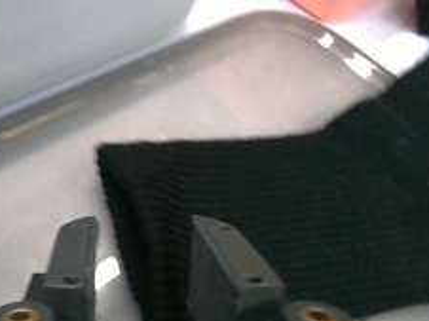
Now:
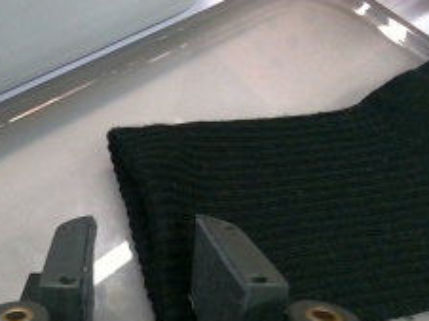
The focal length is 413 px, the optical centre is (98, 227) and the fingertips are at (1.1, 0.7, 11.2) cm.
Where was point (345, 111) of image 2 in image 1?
[311, 134]
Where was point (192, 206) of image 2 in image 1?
[176, 215]
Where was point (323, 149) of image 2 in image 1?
[290, 167]
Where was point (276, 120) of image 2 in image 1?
[249, 141]
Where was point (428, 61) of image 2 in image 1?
[385, 92]
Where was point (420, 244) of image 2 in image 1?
[374, 253]
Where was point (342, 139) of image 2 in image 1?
[307, 159]
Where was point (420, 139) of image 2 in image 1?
[376, 160]
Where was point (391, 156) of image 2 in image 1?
[351, 175]
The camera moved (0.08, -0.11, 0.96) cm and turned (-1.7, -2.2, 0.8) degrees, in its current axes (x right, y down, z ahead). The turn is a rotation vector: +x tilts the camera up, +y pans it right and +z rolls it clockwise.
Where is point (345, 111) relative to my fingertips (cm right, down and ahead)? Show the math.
In image 1: (311, 134)
Lens distortion: small, but the parallax is too slight for a reliable depth
Estimated depth ≈ 14.4 cm
Right of the camera = (x − centre x) × depth ÷ focal length = (345 − 98) × 14.4 ÷ 413 = 8.6 cm
Down from the camera = (y − centre y) × depth ÷ focal length = (111 − 227) × 14.4 ÷ 413 = -4.0 cm
From the fingertips = (right, down, depth) − fingertips = (8.6, -4.0, 14.4) − (1.1, 0.7, 11.2) = (7.5, -4.7, 3.2) cm
Between the fingers? no
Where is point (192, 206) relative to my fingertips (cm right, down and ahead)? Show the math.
In image 1: (176, 215)
Lens distortion: small
Corrected for the turn = (176, 215) rotated by (1.7, 2.2, -0.8) degrees = (192, 201)
Shift in y = 201 − 206 = -5 px, too small to triangulate
Estimated depth ≈ 10.9 cm
Right of the camera = (x − centre x) × depth ÷ focal length = (192 − 98) × 10.9 ÷ 413 = 2.5 cm
Down from the camera = (y − centre y) × depth ÷ focal length = (206 − 227) × 10.9 ÷ 413 = -0.6 cm
From the fingertips = (right, down, depth) − fingertips = (2.5, -0.6, 10.9) − (1.1, 0.7, 11.2) = (1.4, -1.3, -0.3) cm
Between the fingers? maybe
